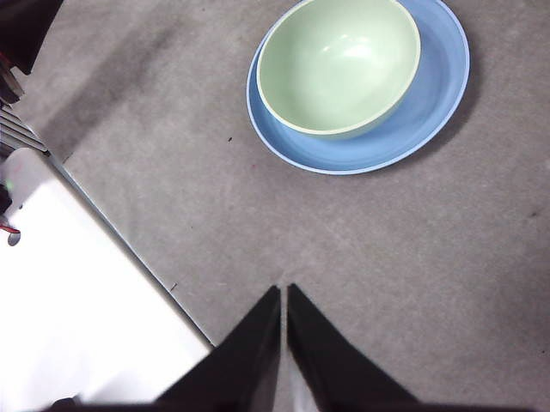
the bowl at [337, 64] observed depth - 0.380 m
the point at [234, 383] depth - 0.072 m
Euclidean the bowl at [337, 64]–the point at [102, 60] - 0.305 m
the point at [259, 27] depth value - 0.433 m
